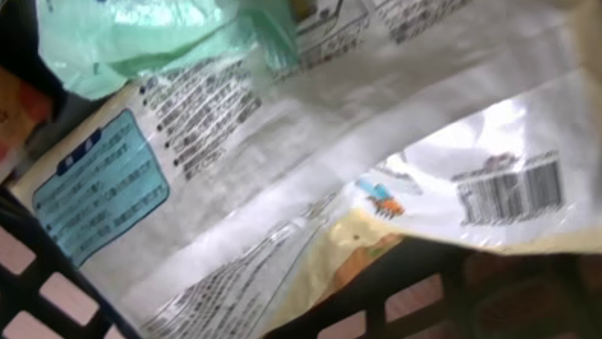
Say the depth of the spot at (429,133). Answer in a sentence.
I'd estimate 119 mm.
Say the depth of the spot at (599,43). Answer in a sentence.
I'd estimate 116 mm.
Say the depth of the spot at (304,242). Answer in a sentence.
I'd estimate 172 mm.
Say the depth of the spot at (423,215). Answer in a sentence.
I'd estimate 140 mm.
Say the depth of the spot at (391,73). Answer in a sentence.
I'd estimate 124 mm.
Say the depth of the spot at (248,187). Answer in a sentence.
I'd estimate 139 mm.
